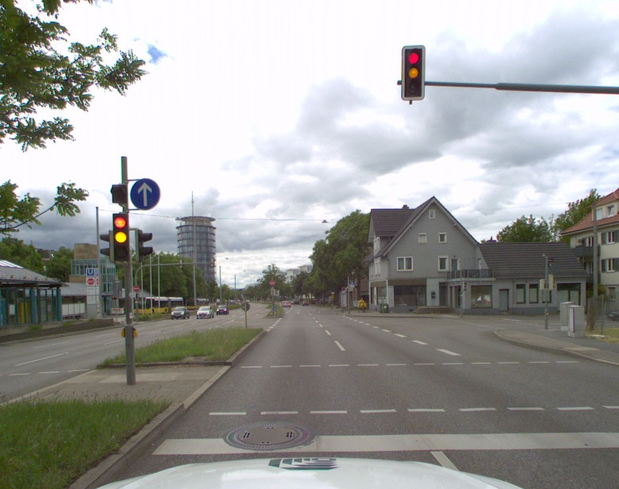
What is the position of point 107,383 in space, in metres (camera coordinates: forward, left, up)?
(7.55, 3.89, -2.63)

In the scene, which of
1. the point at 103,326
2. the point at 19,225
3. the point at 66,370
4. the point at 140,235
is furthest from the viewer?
the point at 103,326

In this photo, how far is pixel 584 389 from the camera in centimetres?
688

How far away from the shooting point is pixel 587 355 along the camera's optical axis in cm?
1058

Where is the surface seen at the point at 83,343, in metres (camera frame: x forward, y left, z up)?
(18.52, 10.57, -4.54)

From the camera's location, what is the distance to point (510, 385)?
287 inches

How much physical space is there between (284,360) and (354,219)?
5351 cm

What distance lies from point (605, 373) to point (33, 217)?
10073mm

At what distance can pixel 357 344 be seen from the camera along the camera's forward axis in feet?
47.1

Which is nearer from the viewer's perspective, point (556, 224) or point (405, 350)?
point (405, 350)

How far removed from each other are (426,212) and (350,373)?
3846 centimetres

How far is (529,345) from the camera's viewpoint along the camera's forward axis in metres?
13.3

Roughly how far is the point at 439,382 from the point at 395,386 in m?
1.01

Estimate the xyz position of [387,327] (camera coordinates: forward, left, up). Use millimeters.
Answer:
(23149, -4353, -4698)

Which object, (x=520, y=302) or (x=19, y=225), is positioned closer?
(x=19, y=225)

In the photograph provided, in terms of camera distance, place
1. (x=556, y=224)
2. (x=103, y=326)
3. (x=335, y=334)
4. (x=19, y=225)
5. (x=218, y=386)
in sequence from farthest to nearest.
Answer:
1. (x=556, y=224)
2. (x=103, y=326)
3. (x=335, y=334)
4. (x=218, y=386)
5. (x=19, y=225)

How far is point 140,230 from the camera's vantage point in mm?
7671

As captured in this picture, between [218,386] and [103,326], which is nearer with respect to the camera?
[218,386]

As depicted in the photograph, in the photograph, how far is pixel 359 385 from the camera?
23.7 feet

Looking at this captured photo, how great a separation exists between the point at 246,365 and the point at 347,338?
777cm

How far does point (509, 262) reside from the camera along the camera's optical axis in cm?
4168

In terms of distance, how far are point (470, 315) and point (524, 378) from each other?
32.2 metres

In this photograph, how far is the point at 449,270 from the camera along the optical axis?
44.1 metres
